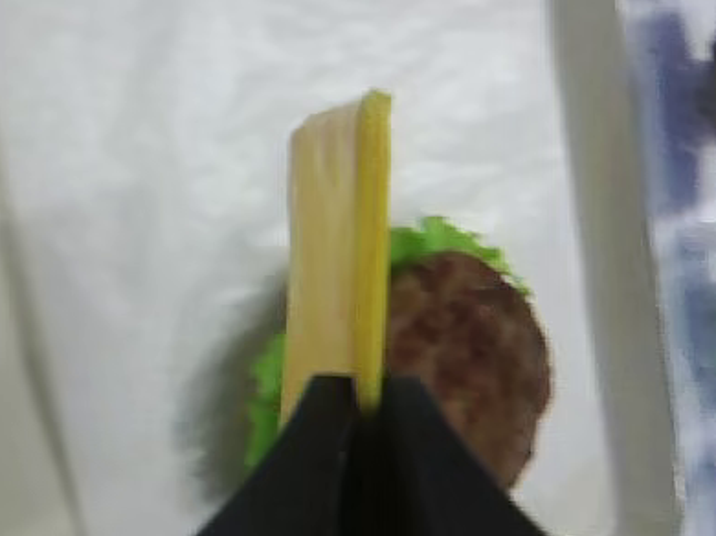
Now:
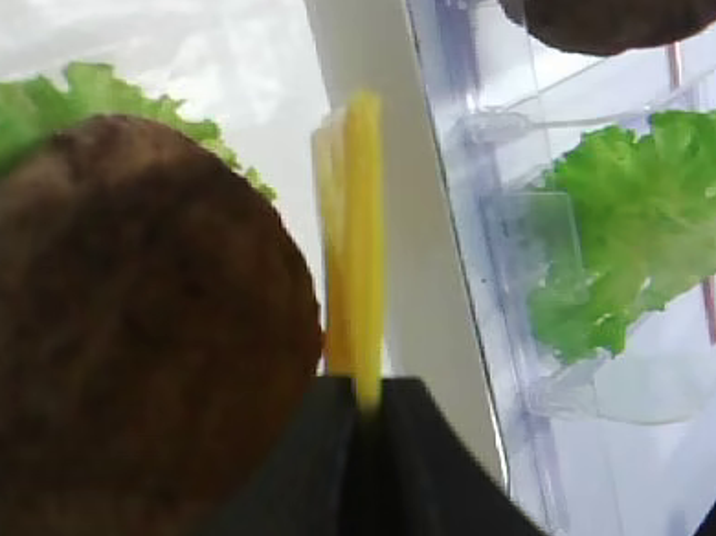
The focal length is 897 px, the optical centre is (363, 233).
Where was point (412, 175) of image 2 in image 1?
[632, 278]
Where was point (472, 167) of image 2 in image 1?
[685, 268]
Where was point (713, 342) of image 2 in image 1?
out of view
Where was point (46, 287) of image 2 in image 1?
[405, 347]
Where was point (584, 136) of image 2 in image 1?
out of view
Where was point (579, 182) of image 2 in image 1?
out of view
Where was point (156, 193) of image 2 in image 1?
[465, 298]
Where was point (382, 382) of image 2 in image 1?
on the gripper
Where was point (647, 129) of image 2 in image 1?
out of view
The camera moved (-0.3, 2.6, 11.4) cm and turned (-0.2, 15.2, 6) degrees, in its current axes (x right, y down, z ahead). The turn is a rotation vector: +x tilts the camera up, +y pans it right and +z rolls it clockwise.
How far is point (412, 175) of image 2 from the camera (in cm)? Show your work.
In image 1: (632, 278)
Lens distortion: small
Corrected for the turn = (632, 278) rotated by (0.2, -15.2, -6) degrees = (390, 258)
Disparity in y = 258 − 175 = 83 px
Pixels from centre = 258 − 233 = 25 px
Depth = (focal length × move down − pixels from centre × move ahead) ÷ disparity = (897 × 2.6 − 25 × 11.4) ÷ 83 = (2332.2 − 285) ÷ 83 = 2047.2 ÷ 83 = 24.7 cm
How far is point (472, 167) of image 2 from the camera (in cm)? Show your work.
In image 1: (685, 268)
Lens distortion: small
Corrected for the turn = (685, 268) rotated by (0.2, -15.2, -6) degrees = (436, 243)
Disparity in y = 243 − 167 = 76 px
Pixels from centre = 243 − 233 = 10 px
Depth = (focal length × move down − pixels from centre × move ahead) ÷ disparity = (897 × 2.6 − 10 × 11.4) ÷ 76 = (2332.2 − 114) ÷ 76 = 2218.2 ÷ 76 = 29.2 cm
